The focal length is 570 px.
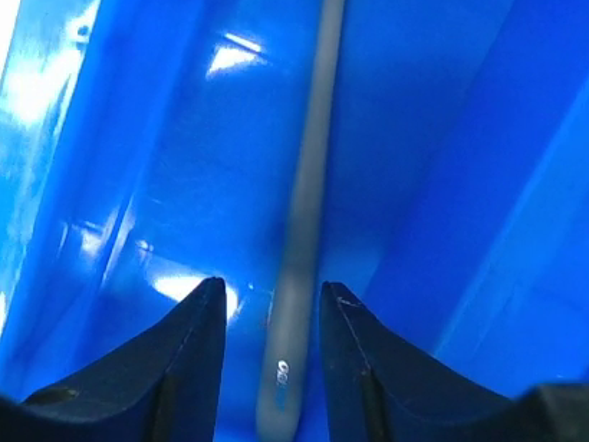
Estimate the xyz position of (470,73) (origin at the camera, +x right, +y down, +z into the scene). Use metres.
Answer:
(0.049, -0.041, 0.159)

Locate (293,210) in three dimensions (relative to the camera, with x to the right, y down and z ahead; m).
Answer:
(0.000, -0.003, 0.161)

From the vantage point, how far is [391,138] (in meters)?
0.163

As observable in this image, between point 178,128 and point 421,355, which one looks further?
point 178,128

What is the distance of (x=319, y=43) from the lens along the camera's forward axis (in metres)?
0.150

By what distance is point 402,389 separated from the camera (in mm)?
76

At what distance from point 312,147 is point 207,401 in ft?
0.246

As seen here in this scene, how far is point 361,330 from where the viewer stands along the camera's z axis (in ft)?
0.338

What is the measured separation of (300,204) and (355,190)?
0.058 feet

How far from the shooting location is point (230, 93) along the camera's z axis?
15.8 cm

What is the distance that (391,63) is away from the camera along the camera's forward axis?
15.7 cm

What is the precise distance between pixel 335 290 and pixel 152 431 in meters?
0.071

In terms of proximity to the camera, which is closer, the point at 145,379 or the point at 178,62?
the point at 145,379

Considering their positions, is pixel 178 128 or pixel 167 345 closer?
pixel 167 345

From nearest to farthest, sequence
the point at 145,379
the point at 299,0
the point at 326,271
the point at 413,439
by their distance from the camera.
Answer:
the point at 413,439
the point at 145,379
the point at 299,0
the point at 326,271

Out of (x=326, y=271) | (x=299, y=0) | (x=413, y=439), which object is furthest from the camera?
(x=326, y=271)

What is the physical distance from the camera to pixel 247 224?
0.169 m

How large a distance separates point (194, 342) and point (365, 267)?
85 mm

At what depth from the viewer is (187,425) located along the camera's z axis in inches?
3.49

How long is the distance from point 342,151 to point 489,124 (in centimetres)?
4.0

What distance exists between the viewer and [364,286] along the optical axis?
0.175 meters

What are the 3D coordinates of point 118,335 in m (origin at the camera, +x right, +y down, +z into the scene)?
(-0.056, 0.036, 0.178)

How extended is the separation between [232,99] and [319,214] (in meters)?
0.041
